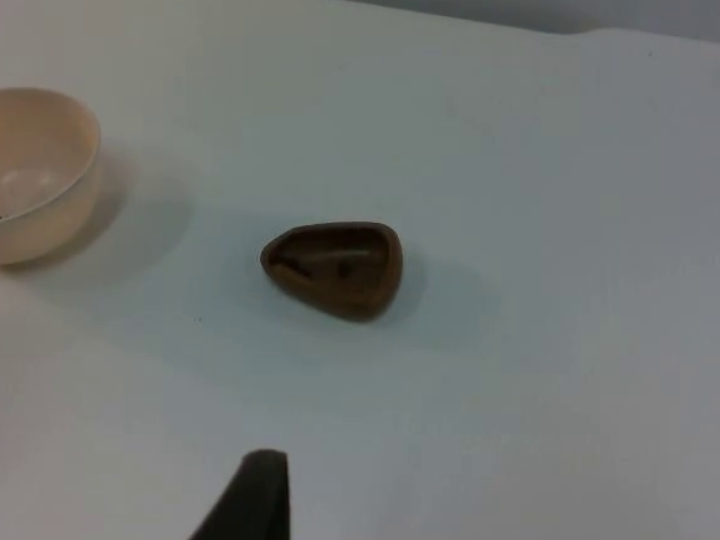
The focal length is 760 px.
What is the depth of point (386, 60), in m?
0.687
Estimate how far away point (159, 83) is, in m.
0.678
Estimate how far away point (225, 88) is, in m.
0.669
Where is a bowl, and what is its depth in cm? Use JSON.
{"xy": [11, 153], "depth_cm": 58.1}
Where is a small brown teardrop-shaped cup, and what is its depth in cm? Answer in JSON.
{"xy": [340, 268], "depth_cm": 51.4}
